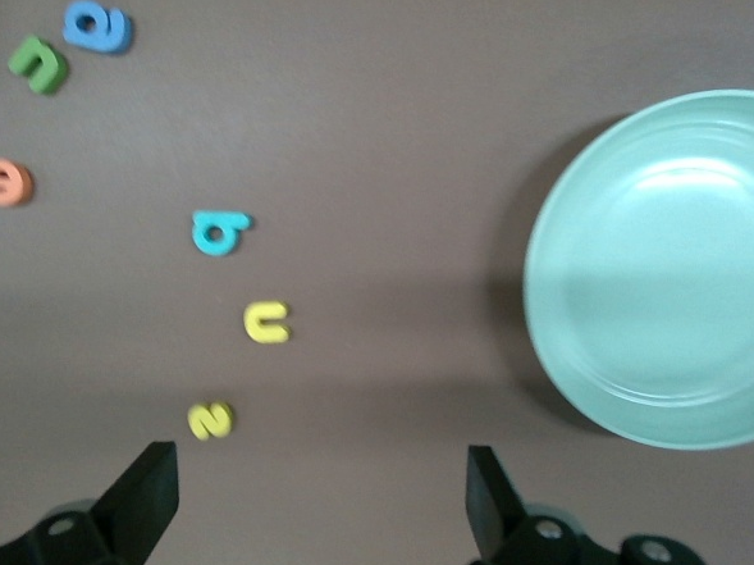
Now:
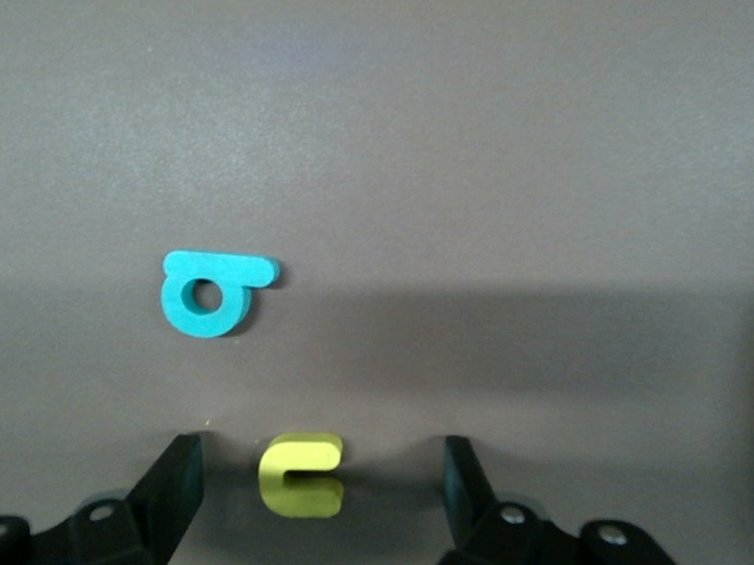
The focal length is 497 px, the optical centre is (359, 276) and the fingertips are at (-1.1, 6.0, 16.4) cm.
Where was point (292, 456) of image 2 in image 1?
[261, 312]
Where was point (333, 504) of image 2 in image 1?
[284, 334]
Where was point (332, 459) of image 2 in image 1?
[283, 313]
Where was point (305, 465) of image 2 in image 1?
[269, 316]
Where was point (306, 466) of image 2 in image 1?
[269, 317]
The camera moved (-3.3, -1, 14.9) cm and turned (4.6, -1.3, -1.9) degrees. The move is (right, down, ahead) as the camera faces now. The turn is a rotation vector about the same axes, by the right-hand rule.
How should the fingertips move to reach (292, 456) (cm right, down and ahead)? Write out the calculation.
Match in image 1: (261, 312)
Lens distortion: small
Corrected for the turn = (261, 312) rotated by (-4.6, 1.3, 1.9) degrees = (270, 349)
Parallax in y = 349 - 456 = -107 px
Pixels from centre = 349 - 276 = 73 px
Depth = (focal length * move down - pixels from centre * move ahead) / parallax = (497 * (-1) - 73 * 14.9) / (-107) = (-497 - 1087.7) / (-107) = -1584.7 / (-107) = 14.8 cm
Right of the camera = (x - centre x) * depth / focal length = (292 - 359) * 14.8 / 497 = -2.0 cm
Down from the camera = (y - centre y) * depth / focal length = (456 - 276) * 14.8 / 497 = 5.4 cm
Offset = (right, down, depth) - fingertips = (-2.0, 5.4, 14.8) - (-1.1, 6.0, 16.4) = (-0.9, -0.6, -1.6) cm
Would the fingertips close on that exact spot? yes
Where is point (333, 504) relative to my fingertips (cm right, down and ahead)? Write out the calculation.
Match in image 1: (284, 334)
Lens distortion: small
Corrected for the turn = (284, 334) rotated by (-4.6, 1.3, 1.9) degrees = (292, 372)
Parallax in y = 372 - 504 = -132 px
Pixels from centre = 372 - 276 = 96 px
Depth = (focal length * move down - pixels from centre * move ahead) / parallax = (497 * (-1) - 96 * 14.9) / (-132) = (-497 - 1430.4) / (-132) = -1927.4 / (-132) = 14.6 cm
Right of the camera = (x - centre x) * depth / focal length = (333 - 359) * 14.6 / 497 = -0.8 cm
Down from the camera = (y - centre y) * depth / focal length = (504 - 276) * 14.6 / 497 = 6.7 cm
Offset = (right, down, depth) - fingertips = (-0.8, 6.7, 14.6) - (-1.1, 6.0, 16.4) = (0.3, 0.7, -1.8) cm
Would the fingertips close on that exact spot? yes
